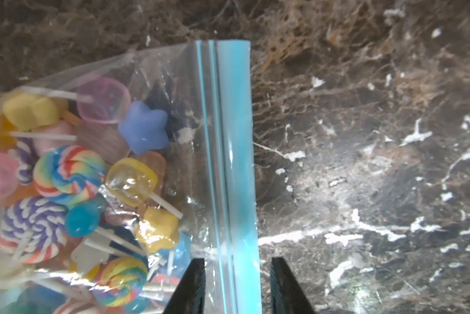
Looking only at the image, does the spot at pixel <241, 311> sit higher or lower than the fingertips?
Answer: Lower
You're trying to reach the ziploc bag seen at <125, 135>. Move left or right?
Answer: Left
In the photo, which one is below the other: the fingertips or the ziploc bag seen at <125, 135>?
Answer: The fingertips
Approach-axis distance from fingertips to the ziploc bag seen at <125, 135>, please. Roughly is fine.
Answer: 3 cm
